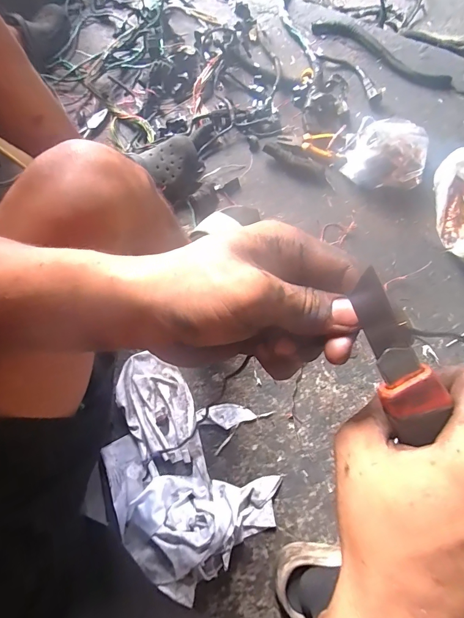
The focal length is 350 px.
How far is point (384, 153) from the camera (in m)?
0.767
